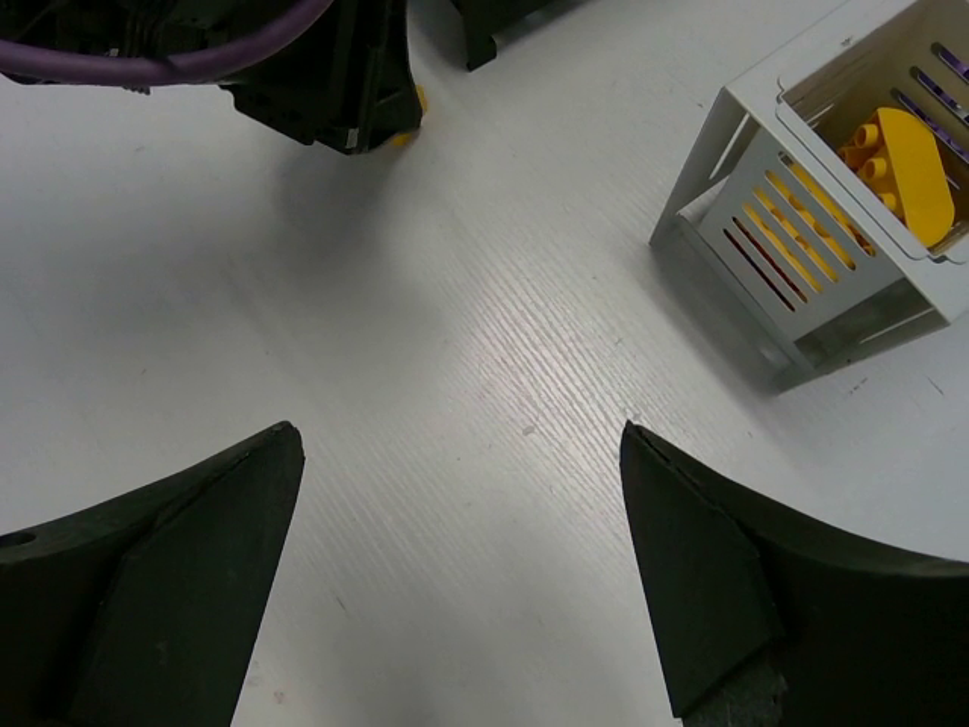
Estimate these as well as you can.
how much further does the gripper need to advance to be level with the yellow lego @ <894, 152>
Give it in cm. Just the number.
13.8
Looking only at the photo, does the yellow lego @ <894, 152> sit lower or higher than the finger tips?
Higher.
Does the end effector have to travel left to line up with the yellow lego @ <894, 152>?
No.
